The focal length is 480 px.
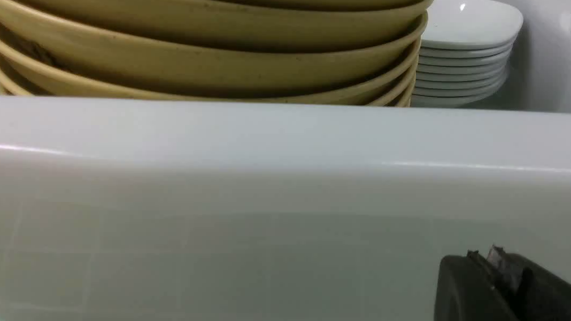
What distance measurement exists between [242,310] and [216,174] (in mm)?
88

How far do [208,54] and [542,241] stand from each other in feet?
0.378

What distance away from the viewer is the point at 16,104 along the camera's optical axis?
13.1cm

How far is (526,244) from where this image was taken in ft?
0.451

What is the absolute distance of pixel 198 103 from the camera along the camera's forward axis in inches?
5.22

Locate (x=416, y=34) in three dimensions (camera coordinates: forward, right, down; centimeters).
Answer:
(20.9, 5.7, -5.4)

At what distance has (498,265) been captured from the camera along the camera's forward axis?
0.107 m

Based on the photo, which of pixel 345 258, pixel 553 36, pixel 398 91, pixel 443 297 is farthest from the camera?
pixel 553 36

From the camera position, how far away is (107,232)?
0.144 meters

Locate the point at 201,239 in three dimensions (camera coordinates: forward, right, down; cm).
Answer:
(14.4, -2.5, 2.4)

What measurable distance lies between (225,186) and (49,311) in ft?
0.397

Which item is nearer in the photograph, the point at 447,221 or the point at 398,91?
the point at 447,221

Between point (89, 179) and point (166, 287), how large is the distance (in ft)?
0.212

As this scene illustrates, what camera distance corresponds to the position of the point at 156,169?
0.119m

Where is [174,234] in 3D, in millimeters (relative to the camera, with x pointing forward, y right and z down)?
(144, -33, 22)

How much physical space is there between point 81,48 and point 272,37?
0.062 meters

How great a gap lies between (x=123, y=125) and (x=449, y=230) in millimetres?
92

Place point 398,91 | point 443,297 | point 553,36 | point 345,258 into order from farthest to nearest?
point 553,36
point 398,91
point 345,258
point 443,297

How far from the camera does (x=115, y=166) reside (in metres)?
0.119

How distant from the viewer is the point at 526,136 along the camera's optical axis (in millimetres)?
126

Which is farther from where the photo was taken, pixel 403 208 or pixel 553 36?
pixel 553 36

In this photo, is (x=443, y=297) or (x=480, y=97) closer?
(x=443, y=297)

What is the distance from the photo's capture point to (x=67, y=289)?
0.585 feet
